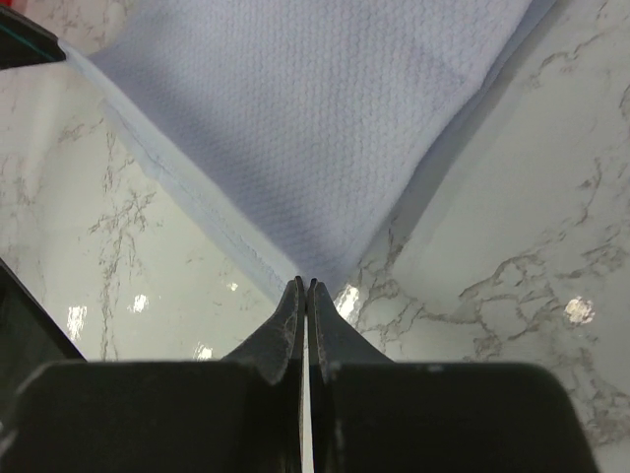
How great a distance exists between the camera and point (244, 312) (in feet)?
0.722

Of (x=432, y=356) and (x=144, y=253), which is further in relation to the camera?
(x=144, y=253)

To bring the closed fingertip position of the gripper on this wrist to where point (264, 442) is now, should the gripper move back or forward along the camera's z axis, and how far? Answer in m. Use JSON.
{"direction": "back", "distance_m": 0.104}

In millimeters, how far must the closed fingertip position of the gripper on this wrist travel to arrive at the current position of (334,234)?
40

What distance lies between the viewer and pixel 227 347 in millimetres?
226

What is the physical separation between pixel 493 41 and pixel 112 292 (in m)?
0.284

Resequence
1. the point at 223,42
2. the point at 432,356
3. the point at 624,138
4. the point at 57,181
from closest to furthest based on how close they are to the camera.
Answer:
the point at 624,138, the point at 432,356, the point at 223,42, the point at 57,181

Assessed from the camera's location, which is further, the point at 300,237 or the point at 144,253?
the point at 144,253

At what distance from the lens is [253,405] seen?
0.037 meters

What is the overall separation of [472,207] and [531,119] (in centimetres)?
4.0

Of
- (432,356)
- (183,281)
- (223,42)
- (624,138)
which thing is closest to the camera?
(624,138)

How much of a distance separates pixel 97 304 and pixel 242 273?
14.8 cm

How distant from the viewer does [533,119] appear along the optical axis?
5.84 inches

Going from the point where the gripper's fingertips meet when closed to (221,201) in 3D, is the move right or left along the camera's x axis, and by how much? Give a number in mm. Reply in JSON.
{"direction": "left", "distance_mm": 47}

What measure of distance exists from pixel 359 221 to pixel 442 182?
39 millimetres

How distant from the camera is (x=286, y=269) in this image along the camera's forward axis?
0.185 metres

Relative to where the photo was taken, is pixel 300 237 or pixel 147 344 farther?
pixel 147 344

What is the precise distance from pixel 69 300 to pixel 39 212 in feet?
0.296

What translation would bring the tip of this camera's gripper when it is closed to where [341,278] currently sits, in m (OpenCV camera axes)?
(0.015, -0.002, 0.032)

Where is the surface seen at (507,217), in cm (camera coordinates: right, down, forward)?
(7.7, -0.8, 15.3)

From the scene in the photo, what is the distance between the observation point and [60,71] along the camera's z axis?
0.328 metres

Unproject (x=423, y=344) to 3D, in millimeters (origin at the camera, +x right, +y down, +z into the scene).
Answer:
(48, 47, 168)

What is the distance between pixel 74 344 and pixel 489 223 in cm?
32.2

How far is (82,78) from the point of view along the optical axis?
31.1 cm

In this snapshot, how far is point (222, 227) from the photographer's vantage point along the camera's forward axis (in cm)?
22.2

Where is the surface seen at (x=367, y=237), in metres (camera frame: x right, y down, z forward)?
(0.025, 0.000, 0.176)

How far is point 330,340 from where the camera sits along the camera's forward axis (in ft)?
0.293
